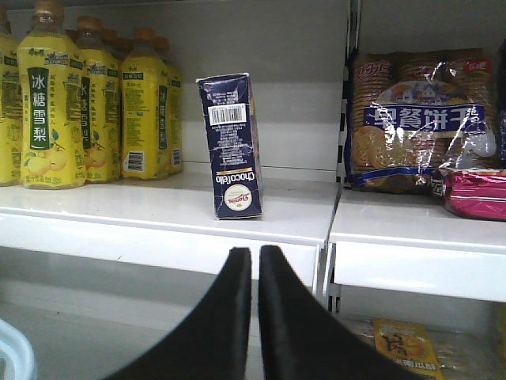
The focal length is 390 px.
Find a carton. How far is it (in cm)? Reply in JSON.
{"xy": [225, 94], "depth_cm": 32.0}
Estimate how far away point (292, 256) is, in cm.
28.7
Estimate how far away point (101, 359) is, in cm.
64.5
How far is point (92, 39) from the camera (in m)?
0.512
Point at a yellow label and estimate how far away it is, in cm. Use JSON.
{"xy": [50, 59], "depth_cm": 43.6}
